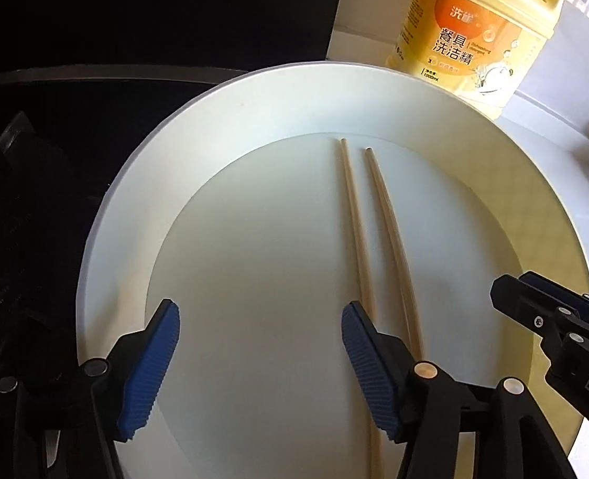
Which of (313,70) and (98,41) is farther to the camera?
(98,41)

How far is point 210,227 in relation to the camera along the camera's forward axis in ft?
0.585

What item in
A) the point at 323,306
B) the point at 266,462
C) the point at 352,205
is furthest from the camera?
the point at 352,205

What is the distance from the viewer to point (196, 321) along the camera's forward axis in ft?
0.505

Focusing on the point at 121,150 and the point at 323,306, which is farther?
the point at 121,150

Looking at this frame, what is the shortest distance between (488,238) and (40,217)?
0.294 m

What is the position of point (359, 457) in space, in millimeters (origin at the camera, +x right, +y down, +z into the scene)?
(36, 111, 135)

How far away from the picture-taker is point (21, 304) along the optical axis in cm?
10.3

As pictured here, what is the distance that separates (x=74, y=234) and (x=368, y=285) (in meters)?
0.162

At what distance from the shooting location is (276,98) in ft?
0.601

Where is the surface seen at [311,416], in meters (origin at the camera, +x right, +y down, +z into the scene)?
(0.010, 0.088, 0.142)

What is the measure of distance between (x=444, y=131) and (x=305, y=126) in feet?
0.343

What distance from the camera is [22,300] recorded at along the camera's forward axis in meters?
0.104

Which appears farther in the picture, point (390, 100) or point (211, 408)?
point (390, 100)

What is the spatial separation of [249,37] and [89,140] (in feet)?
0.545

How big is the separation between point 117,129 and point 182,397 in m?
0.221

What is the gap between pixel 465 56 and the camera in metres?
0.216

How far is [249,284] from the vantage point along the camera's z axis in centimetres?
16.8

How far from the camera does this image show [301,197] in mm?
197

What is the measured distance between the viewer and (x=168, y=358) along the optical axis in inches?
3.87

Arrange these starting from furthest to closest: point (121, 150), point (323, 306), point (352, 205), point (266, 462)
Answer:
point (121, 150), point (352, 205), point (323, 306), point (266, 462)

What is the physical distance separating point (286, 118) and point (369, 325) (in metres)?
0.150

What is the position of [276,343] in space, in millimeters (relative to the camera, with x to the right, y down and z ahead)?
(-8, 52, 156)
